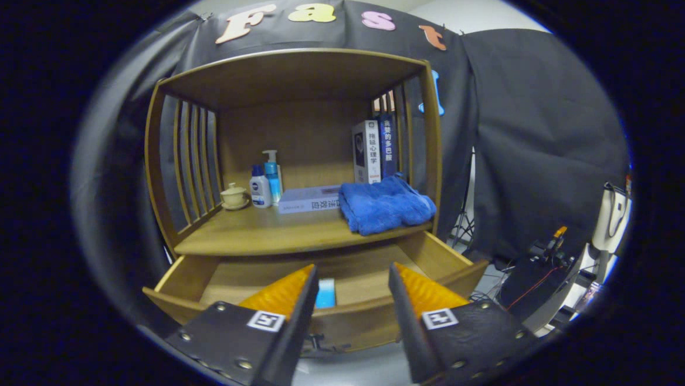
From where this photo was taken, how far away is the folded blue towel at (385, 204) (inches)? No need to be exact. 13 in
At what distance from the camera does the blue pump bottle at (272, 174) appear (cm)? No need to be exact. 52 cm
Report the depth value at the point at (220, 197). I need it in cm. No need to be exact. 53 cm
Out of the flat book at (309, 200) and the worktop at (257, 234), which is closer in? the worktop
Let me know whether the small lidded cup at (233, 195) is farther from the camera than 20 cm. yes
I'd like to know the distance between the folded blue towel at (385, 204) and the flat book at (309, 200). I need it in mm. 213 mm
